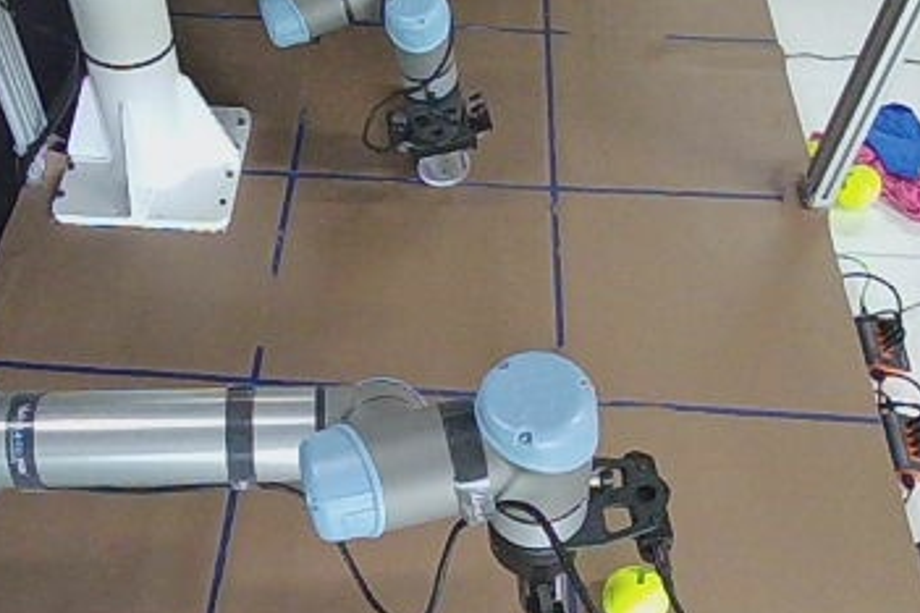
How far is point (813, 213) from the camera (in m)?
1.417
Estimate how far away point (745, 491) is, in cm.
116.0
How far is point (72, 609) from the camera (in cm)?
107.0
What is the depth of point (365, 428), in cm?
62.6
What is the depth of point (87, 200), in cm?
142.1
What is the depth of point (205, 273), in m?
1.359
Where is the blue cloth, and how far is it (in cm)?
(900, 140), 166.1 cm
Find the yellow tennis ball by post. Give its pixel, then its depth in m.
(861, 184), 1.546 m
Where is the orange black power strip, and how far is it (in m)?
(910, 430), 1.287 m
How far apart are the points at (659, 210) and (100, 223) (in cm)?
82.1
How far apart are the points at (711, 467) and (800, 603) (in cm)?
18.9
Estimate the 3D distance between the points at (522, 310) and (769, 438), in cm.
35.7
